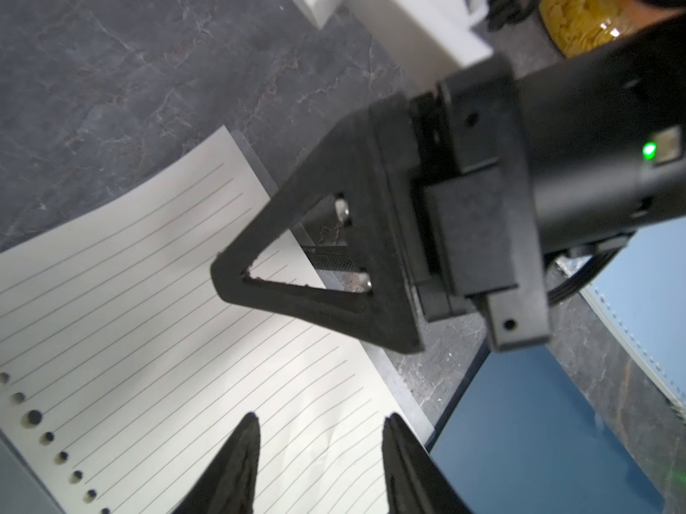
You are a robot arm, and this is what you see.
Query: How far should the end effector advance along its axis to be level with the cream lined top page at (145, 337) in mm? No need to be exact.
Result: 44mm
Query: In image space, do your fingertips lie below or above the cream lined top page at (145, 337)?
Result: Below
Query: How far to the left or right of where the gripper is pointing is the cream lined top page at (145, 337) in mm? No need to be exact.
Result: Left: 85mm
